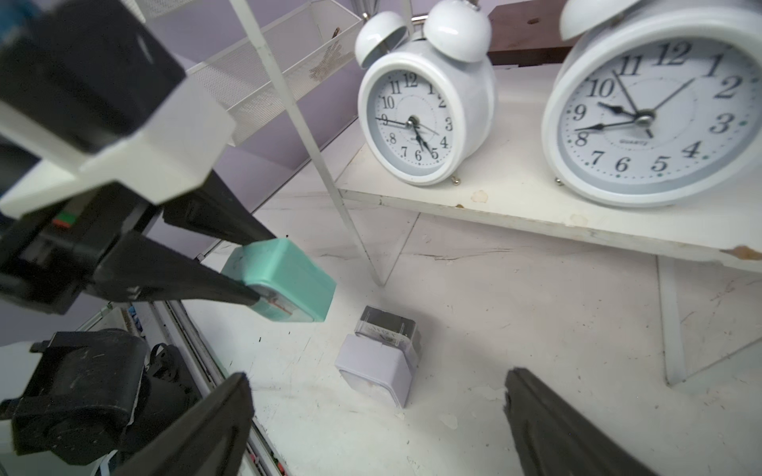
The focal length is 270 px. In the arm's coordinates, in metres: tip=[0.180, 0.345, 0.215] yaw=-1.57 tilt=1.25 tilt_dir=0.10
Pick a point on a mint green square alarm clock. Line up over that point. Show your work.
Mint green square alarm clock: at (284, 279)
Going straight down, the gripper lands at: (442, 459)
Gap right in the picture ≈ -0.066 m
Gap up in the picture ≈ 0.066 m
Picture right, in the arm's axes = (cos(yaw), sin(yaw)) = (cos(-1.57), sin(-1.57)) = (0.001, -1.000)
Picture up, in the arm's axes = (-sin(yaw), cos(yaw)) = (1.000, 0.001)
Move = gap right × picture right + gap up × picture up = -0.066 × (0.001, -1.000) + 0.066 × (1.000, 0.001) = (0.066, 0.066) m
Target = tip + move = (0.180, 0.345) + (0.066, 0.066) = (0.246, 0.411) m
Length of the move = √(0.066² + 0.066²) = 0.093 m
Lined up already (within 0.02 m)? 0.093 ≥ 0.02, so no
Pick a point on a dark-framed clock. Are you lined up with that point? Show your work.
Dark-framed clock: at (387, 326)
Going straight down, the gripper lands at: (442, 459)
Gap right in the picture ≈ -0.032 m
Gap up in the picture ≈ 0.091 m
Picture right, in the arm's axes = (cos(yaw), sin(yaw)) = (cos(-1.57), sin(-1.57)) = (0.001, -1.000)
Picture up, in the arm's axes = (-sin(yaw), cos(yaw)) = (1.000, 0.001)
Move = gap right × picture right + gap up × picture up = -0.032 × (0.001, -1.000) + 0.091 × (1.000, 0.001) = (0.091, 0.032) m
Target = tip + move = (0.180, 0.345) + (0.091, 0.032) = (0.271, 0.377) m
Length of the move = √(0.091² + 0.032²) = 0.096 m
Lined up (within 0.02 m)? 0.096 ≥ 0.02, so no
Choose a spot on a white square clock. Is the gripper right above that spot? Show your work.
White square clock: at (376, 371)
Going straight down, the gripper lands at: (442, 459)
Gap right in the picture ≈ -0.042 m
Gap up in the picture ≈ 0.052 m
Picture right, in the arm's axes = (cos(yaw), sin(yaw)) = (cos(-1.57), sin(-1.57)) = (0.001, -1.000)
Picture up, in the arm's axes = (-sin(yaw), cos(yaw)) = (1.000, 0.001)
Move = gap right × picture right + gap up × picture up = -0.042 × (0.001, -1.000) + 0.052 × (1.000, 0.001) = (0.052, 0.042) m
Target = tip + move = (0.180, 0.345) + (0.052, 0.042) = (0.232, 0.387) m
Length of the move = √(0.052² + 0.042²) = 0.067 m
Lined up (within 0.02 m)? 0.067 ≥ 0.02, so no
